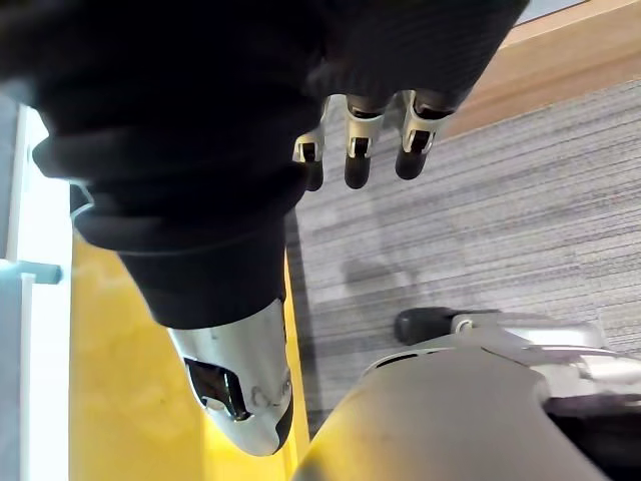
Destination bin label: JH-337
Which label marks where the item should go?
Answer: JH-337
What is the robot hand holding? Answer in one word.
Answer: Nothing
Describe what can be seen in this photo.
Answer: A black robotic hand with silver and black fingers fills the upper part of the view, close to the camera. Below it are a yellow surface with a white edge on the left and a grey streaked floor on the right. A rounded white and grey object, which looks like part of a robot, is at the bottom right.
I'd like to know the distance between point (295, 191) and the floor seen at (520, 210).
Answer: 0.621 m.
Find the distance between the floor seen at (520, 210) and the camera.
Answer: 0.552 m.
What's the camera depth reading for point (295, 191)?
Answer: 0.063 m.
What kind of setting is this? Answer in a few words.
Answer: Indoors, above a floor
